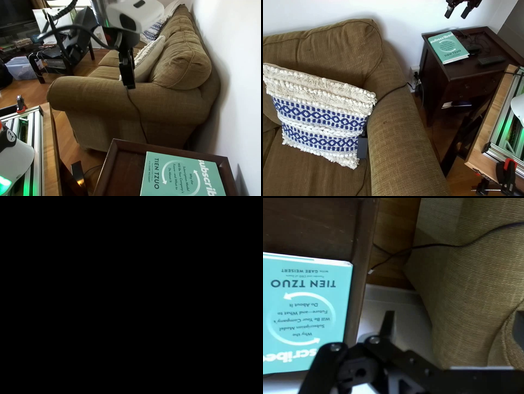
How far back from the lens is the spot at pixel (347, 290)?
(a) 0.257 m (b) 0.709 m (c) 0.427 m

c

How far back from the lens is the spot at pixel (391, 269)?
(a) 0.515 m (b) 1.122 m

b

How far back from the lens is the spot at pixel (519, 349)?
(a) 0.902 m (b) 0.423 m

b

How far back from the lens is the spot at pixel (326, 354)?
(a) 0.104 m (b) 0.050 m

a

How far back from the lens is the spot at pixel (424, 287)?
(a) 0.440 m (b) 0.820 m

b

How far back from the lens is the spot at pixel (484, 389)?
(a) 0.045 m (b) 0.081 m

b

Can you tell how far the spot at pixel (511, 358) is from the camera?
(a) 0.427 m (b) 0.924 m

a

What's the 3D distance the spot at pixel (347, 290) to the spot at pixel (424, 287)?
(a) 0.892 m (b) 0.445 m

b

